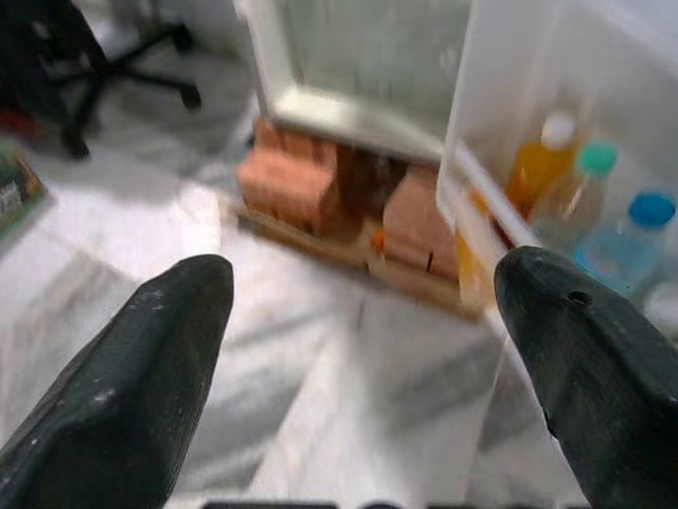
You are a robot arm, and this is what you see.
Does the point at [236, 345] or the point at [40, 90] sit farther from the camera?
Answer: Of the point at [236, 345] and the point at [40, 90], the more distant from the viewpoint is the point at [40, 90].
Which of the point at [364, 413] and the point at [181, 267] is at the front, depth-wise?
Answer: When the point at [364, 413] and the point at [181, 267] are compared by distance to the camera, the closer is the point at [181, 267].
Estimate how far from the lens the point at [620, 25] is. No need to be exact.
Answer: The estimated depth of the point at [620, 25] from the camera is 29 cm.
How far does the camera sit from the point at [25, 214]? No need to be exact.
Answer: The range from the camera to the point at [25, 214] is 102 cm.
How far from the camera would you say the point at [476, 446] is? No need to be exact.
Answer: The range from the camera to the point at [476, 446] is 71 cm.
Roughly how far is the point at [40, 90] from the point at [236, 345] in the actual scene? No need to be exact.
Answer: The estimated distance from the point at [236, 345] to the point at [40, 90] is 79 cm.
